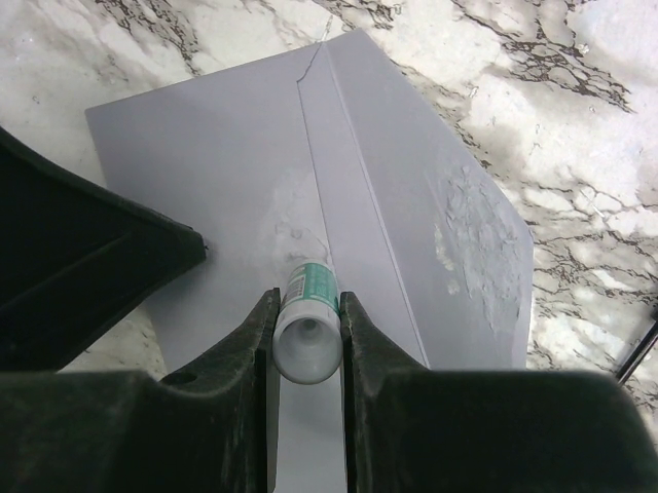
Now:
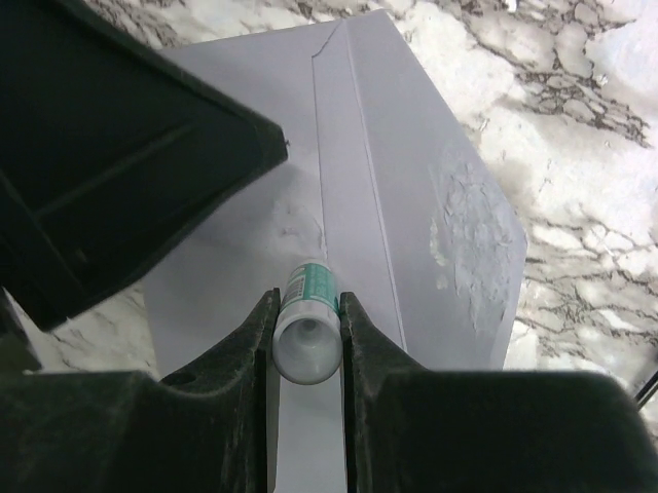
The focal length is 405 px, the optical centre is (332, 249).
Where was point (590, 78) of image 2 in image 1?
[572, 47]
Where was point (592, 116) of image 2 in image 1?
[576, 83]
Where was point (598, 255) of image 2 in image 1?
[589, 216]
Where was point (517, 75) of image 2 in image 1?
[503, 44]
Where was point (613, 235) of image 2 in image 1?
[602, 197]
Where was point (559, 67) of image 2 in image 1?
[543, 36]
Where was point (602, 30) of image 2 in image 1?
[582, 1]
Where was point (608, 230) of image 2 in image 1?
[596, 192]
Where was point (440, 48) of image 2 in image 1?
[429, 19]
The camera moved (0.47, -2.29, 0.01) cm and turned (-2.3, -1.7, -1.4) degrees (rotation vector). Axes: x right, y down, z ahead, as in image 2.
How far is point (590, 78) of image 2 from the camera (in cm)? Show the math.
In image 1: (572, 47)
Lens distortion: small
Without the rotation = (572, 47) rotated by (2.3, 1.7, 1.4) degrees = (599, 29)
Shift in y = 29 - 78 = -49 px
Pixels from centre = 29 - 249 = -220 px
Depth = (focal length * move down - pixels from centre * move ahead) / shift = (405 * (-2.29) - (-220) * 0.01) / (-49) = (-927.45 - (-2.2)) / (-49) = -925.25 / (-49) = 18.9 cm
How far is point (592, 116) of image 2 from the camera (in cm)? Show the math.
In image 1: (576, 83)
Lens distortion: small
Without the rotation = (576, 83) rotated by (2.3, 1.7, 1.4) degrees = (602, 67)
Shift in y = 67 - 116 = -49 px
Pixels from centre = 67 - 249 = -182 px
Depth = (focal length * move down - pixels from centre * move ahead) / shift = (405 * (-2.29) - (-182) * 0.01) / (-49) = (-927.45 - (-1.82)) / (-49) = -925.63 / (-49) = 18.9 cm
